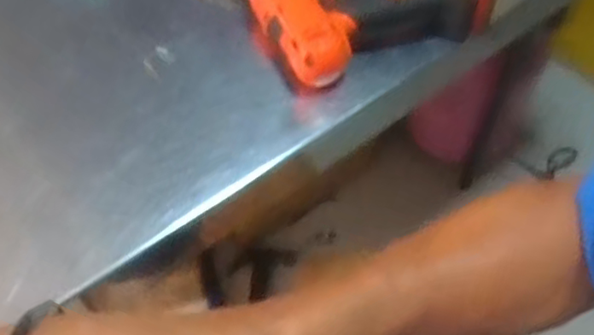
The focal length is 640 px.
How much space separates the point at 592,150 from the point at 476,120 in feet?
1.004

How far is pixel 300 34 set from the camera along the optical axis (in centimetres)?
49.2

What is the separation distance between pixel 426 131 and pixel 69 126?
860 millimetres

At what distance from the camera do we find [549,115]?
1.394 metres

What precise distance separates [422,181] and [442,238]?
1.067 meters

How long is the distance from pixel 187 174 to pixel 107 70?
132mm

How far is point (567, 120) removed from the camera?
139.7 centimetres

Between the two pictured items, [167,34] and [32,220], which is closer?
[32,220]

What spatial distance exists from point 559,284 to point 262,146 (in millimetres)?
240

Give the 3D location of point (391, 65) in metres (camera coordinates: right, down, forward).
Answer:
(0.079, -0.086, 0.537)

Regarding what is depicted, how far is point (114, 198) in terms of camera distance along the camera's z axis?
45.3 centimetres

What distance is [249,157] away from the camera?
18.93 inches

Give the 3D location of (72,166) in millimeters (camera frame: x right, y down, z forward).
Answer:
(-167, -1, 471)

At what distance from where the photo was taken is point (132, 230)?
43.4 centimetres

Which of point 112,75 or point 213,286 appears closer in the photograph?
point 112,75

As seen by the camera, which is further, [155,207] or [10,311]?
[155,207]

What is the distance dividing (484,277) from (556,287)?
0.044 metres

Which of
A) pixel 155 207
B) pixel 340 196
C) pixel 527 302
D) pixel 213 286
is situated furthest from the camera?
pixel 340 196

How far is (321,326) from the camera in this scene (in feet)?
0.856

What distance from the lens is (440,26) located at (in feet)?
1.765

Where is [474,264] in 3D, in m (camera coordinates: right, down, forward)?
(0.088, 0.048, 0.314)

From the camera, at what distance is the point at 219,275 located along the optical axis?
117.1 centimetres

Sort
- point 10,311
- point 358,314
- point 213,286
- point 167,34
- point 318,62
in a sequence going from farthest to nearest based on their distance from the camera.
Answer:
point 213,286 → point 167,34 → point 318,62 → point 10,311 → point 358,314
